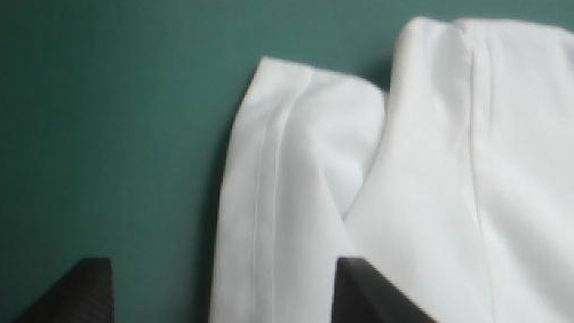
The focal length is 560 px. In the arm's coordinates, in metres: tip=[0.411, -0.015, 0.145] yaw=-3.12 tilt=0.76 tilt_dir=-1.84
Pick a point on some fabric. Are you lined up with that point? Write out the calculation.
Fabric: at (451, 181)
Going straight down, the gripper lands at: (170, 321)
Offset right in the image ≈ 0.115 m
Offset up in the image ≈ 0.055 m
Image right, in the arm's axes = (cos(yaw), sin(yaw)) = (cos(-3.12), sin(-3.12)) = (-1.000, -0.022)
Image up, in the arm's axes = (-sin(yaw), cos(yaw)) = (0.022, -1.000)
Move = offset right × image right + offset up × image up = 0.115 × (-1.000, -0.022) + 0.055 × (0.022, -1.000) = (-0.114, -0.058) m
Target = tip + move = (0.411, -0.015) + (-0.114, -0.058) = (0.297, -0.073) m
Distance to move = √((-0.114)² + (-0.058)²) = 0.128 m
Lined up (within 0.02 m)? 0.128 ≥ 0.02, so no
